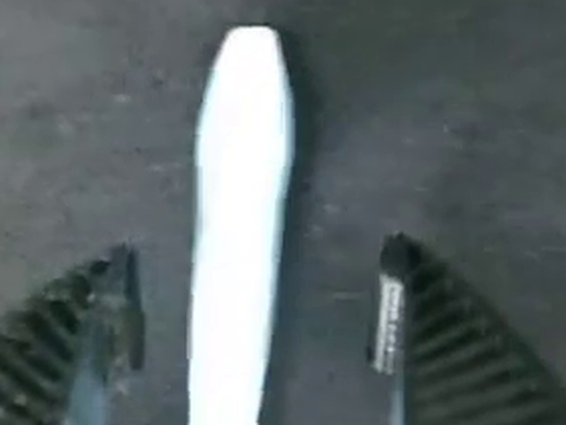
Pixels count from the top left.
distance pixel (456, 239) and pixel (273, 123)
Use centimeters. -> My estimate is 3.7 cm.
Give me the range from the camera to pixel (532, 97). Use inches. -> 4.9 in.
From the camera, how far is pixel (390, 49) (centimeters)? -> The camera is 12.0 cm from pixel (390, 49).
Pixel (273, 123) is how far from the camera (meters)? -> About 0.121 m from the camera.
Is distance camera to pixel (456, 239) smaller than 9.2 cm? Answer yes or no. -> no
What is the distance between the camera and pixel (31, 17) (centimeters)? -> About 11.8 cm.
